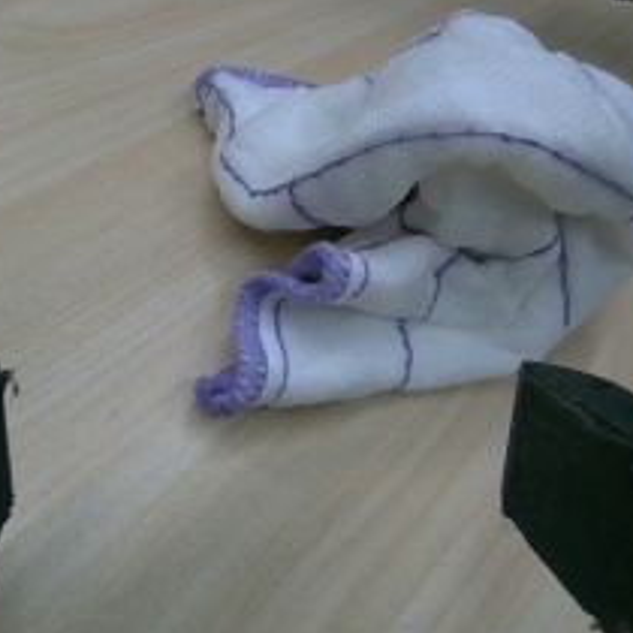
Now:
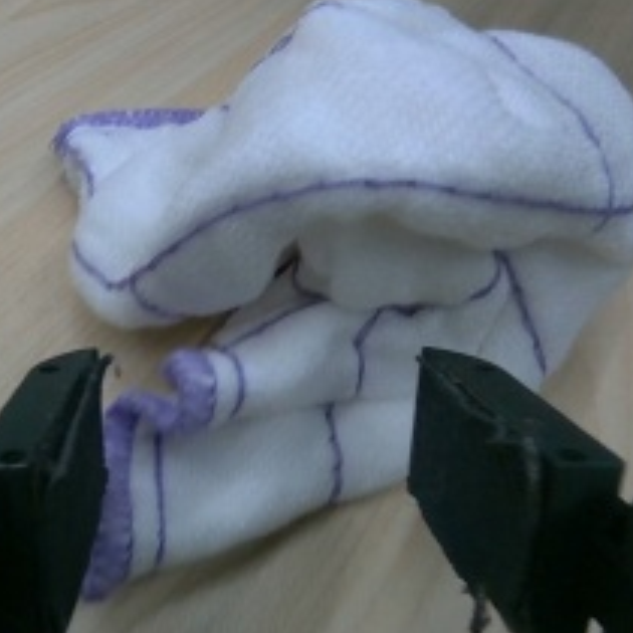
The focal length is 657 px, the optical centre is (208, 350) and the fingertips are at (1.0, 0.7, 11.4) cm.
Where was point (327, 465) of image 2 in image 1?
[401, 360]
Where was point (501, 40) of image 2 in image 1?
[589, 69]
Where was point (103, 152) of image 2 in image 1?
[241, 97]
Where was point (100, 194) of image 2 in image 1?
[252, 125]
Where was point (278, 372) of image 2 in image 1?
[392, 273]
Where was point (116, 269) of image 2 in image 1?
[260, 181]
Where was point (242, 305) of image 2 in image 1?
[363, 226]
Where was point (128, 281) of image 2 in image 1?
[282, 187]
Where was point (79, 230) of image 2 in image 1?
[231, 149]
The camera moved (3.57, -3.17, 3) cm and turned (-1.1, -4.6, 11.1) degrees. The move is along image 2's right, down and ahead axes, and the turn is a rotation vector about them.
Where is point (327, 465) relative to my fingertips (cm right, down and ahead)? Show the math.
Match in image 1: (401, 360)
Lens distortion: small
Corrected for the turn = (401, 360) rotated by (1.1, 4.6, -11.1) degrees = (457, 304)
Parallax in y = 304 - 465 = -161 px
Pixels from centre = 304 - 350 = -46 px
Depth = (focal length × move down - pixels from centre × move ahead) / parallax = (657 × (-3.17) - (-46) × 3) / (-161) = (-2082.69 - (-138)) / (-161) = -1944.69 / (-161) = 12.1 cm
Right of the camera = (x - centre x) × depth / focal length = (327 - 208) × 12.1 / 657 = 2.2 cm
Down from the camera = (y - centre y) × depth / focal length = (465 - 350) × 12.1 / 657 = 2.1 cm
From the fingertips = (right, down, depth) - fingertips = (2.2, 2.1, 12.1) - (1.0, 0.7, 11.4) = (1.2, 1.4, 0.7) cm
Between the fingers? maybe
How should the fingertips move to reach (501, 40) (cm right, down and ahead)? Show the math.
Match in image 1: (589, 69)
Lens distortion: small
Corrected for the turn = (589, 69) rotated by (1.1, 4.6, -11.1) degrees = (599, -38)
Parallax in x = 599 - 501 = 98 px
Pixels from centre = 599 - 208 = 391 px
Depth = (focal length × move right - pixels from centre × move ahead) / parallax = (657 × 3.57 - 391 × 3) / 98 = (2345.49 - 1173) / 98 = 1172.49 / 98 = 12.0 cm
Right of the camera = (x - centre x) × depth / focal length = (501 - 208) × 12.0 / 657 = 5.4 cm
Down from the camera = (y - centre y) × depth / focal length = (40 - 350) × 12.0 / 657 = -5.7 cm
From the fingertips = (right, down, depth) - fingertips = (5.4, -5.7, 12.0) - (1.0, 0.7, 11.4) = (4.4, -6.4, 0.6) cm
Between the fingers? no
